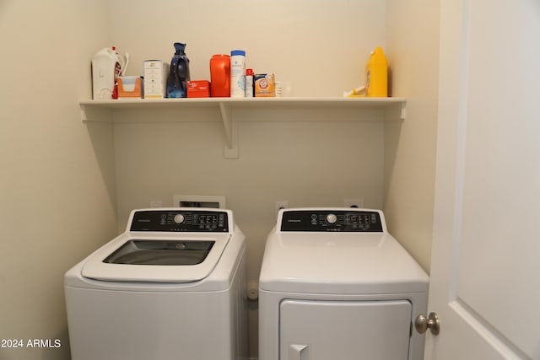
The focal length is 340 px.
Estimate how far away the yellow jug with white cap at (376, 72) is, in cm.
183.9
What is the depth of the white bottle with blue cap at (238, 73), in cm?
177.1
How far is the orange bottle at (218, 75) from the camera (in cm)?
181.2
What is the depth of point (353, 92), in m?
1.907
